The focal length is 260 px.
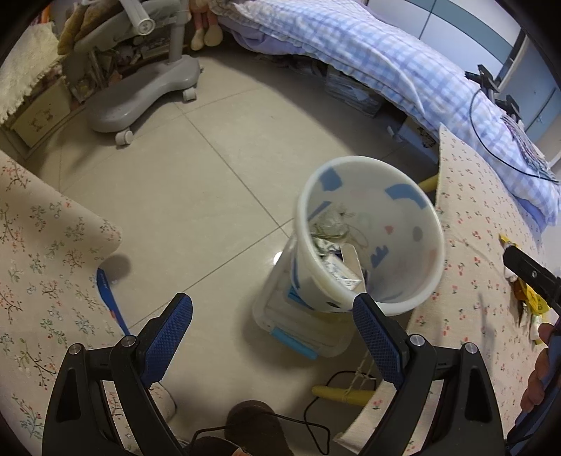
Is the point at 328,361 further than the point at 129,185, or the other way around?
the point at 129,185

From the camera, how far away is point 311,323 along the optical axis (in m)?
0.340

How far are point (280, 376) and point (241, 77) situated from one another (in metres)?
1.151

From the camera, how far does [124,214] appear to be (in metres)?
0.501

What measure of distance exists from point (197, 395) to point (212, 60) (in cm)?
148.3

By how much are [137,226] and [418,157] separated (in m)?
1.060

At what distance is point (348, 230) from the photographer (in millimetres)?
370

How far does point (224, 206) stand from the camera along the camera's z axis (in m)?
0.545

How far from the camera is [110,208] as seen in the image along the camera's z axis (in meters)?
0.500

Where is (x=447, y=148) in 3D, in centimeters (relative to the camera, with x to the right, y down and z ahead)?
(33.5, -17.2, 29.4)

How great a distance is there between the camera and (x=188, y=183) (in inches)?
22.00

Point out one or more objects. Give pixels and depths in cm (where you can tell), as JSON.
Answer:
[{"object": "small carton", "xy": [345, 274], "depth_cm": 23.3}, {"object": "white bin", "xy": [414, 246], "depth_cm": 25.2}, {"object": "yellow leg", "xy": [340, 395], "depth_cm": 30.2}, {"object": "clear plastic box", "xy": [298, 333]}, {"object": "blue checked bed", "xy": [386, 70], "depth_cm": 41.6}, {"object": "cherry-print table", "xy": [473, 281]}]

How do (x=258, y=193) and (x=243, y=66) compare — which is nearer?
(x=258, y=193)

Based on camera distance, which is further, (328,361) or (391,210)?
(328,361)

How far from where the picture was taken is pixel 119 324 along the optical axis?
365 millimetres

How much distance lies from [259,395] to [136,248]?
45.9cm

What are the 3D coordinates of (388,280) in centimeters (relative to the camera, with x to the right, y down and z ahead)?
(18.0, 6.8, 30.5)

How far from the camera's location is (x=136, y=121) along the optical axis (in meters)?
0.647
